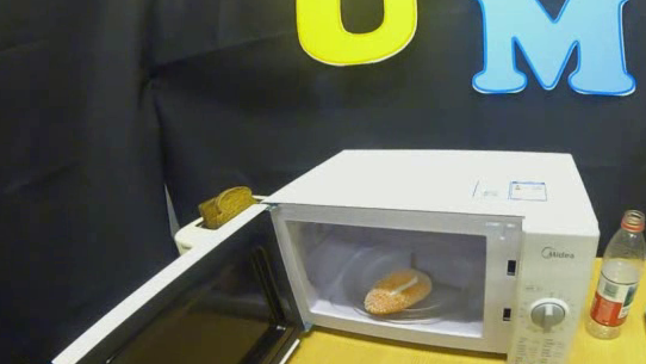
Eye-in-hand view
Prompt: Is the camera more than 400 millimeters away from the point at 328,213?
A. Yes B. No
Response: A.

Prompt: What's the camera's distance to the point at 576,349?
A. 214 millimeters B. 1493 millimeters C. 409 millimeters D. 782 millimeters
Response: C.

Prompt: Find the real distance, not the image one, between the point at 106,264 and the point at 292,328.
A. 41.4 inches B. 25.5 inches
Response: B.

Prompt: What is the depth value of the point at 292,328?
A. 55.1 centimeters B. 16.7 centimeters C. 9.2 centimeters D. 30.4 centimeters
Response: A.

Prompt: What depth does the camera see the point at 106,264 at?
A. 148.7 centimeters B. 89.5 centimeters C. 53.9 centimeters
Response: B.

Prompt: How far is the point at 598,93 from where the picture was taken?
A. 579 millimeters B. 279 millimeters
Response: A.

